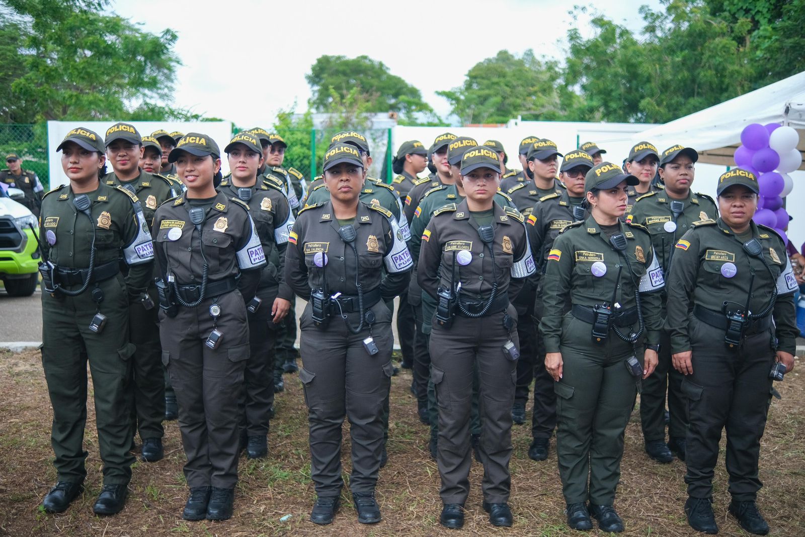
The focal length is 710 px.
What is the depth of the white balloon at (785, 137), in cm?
695.3
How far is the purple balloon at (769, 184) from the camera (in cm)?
693.0
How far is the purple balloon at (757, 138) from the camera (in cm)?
712.1
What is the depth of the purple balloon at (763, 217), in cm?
691.4
